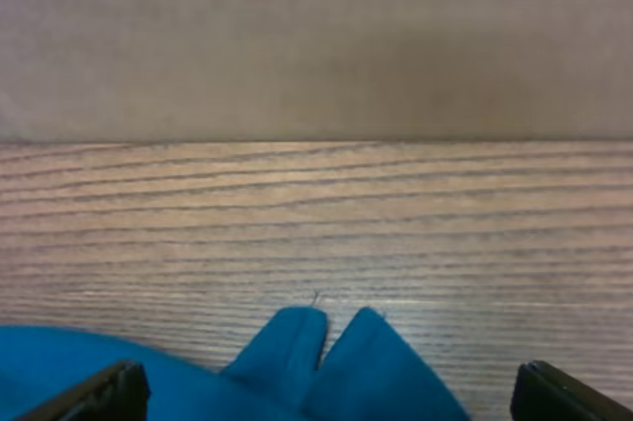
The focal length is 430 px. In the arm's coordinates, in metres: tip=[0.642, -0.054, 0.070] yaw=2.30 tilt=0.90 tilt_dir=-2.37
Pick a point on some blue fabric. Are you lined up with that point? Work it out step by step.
Blue fabric: pixel (358, 411)
Spot straight below the gripper: (339, 406)
Error right in the picture: about 0.006 m
Error up in the picture: about -0.002 m
Picture right, in the arm's axes = (cos(yaw), sin(yaw)) = (cos(2.30), sin(2.30)) = (-0.666, 0.746)
Picture up, in the arm's axes = (-sin(yaw), cos(yaw)) = (-0.746, -0.666)
Move = error right * picture right + error up * picture up = 0.006 * (-0.666, 0.746) + (-0.002) * (-0.746, -0.666) = (-0.003, 0.006) m
Goal = tip + move = (0.642, -0.054) + (-0.003, 0.006) = (0.639, -0.048) m
Length of the move = sqrt((-0.003)^2 + 0.006^2) = 0.007 m
Lined up (within 0.02 m)? 0.007 < 0.02, so yes
